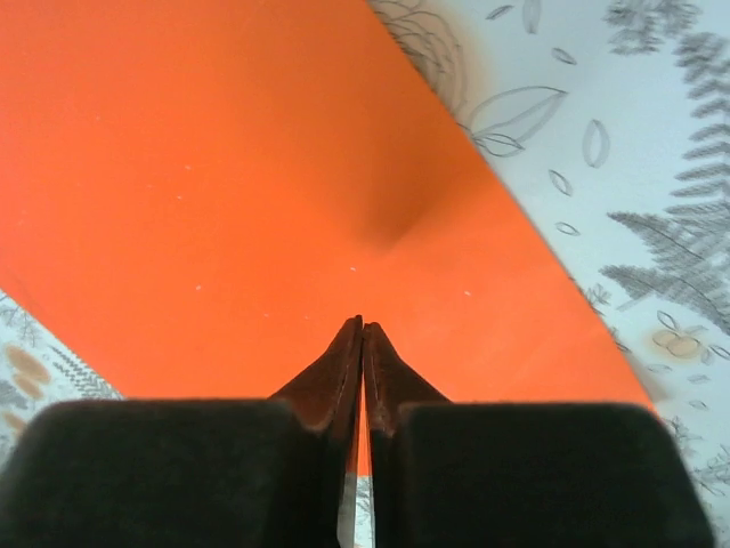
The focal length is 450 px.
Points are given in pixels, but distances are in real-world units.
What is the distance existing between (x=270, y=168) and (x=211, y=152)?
2.4 cm

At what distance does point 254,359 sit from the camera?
0.229 m

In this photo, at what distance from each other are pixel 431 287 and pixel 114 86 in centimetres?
13.7

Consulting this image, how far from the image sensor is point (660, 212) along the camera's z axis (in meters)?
0.124

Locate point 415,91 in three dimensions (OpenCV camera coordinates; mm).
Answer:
(14, -51, 127)

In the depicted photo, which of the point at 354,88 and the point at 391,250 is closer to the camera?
the point at 354,88

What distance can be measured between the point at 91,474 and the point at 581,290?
14.5 centimetres

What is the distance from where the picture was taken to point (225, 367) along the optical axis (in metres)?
0.245

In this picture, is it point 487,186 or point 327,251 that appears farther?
point 327,251

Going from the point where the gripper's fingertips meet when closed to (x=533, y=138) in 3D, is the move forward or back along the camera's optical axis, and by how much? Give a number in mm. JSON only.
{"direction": "back", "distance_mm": 25}

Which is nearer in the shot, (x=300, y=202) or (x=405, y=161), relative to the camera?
(x=405, y=161)

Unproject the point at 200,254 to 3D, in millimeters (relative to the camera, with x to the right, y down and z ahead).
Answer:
(-73, -8, 195)

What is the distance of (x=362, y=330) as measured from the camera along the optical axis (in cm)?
13.4

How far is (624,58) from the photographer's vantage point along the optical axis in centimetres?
10.7

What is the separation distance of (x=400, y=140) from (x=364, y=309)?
7.4 centimetres

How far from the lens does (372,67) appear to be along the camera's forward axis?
12.7 cm

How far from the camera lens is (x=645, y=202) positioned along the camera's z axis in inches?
4.88

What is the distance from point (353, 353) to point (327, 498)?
5.2 centimetres

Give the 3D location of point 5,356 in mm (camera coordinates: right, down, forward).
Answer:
(-282, 66, 345)

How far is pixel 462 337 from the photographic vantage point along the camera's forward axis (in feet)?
0.575

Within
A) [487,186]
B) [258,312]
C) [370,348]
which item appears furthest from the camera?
[258,312]

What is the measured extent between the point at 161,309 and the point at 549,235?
0.191m

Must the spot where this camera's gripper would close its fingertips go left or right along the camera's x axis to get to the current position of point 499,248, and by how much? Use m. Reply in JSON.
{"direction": "right", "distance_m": 0.045}

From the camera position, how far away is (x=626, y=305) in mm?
144

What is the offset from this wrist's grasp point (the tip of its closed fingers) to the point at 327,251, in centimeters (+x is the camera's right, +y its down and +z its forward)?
(-1.3, -2.7, 2.3)

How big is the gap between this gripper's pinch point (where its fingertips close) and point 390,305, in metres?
0.031

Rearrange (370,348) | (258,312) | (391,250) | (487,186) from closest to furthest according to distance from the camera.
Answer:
(370,348), (487,186), (391,250), (258,312)
